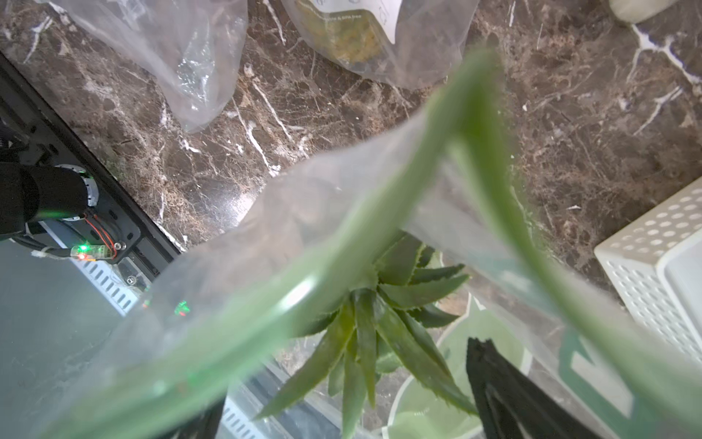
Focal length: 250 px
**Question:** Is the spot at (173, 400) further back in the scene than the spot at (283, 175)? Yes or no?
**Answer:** No.

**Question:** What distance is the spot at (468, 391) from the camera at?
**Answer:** 33.5 cm.

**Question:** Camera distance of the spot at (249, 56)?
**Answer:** 31.6 cm.

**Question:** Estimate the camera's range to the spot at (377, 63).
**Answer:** 30.9 cm.

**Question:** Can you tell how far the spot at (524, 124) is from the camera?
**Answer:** 31.0 cm.

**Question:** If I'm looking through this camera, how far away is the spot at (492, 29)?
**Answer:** 30.0 cm.

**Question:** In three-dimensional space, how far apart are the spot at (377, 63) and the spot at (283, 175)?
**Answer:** 17.8 cm.

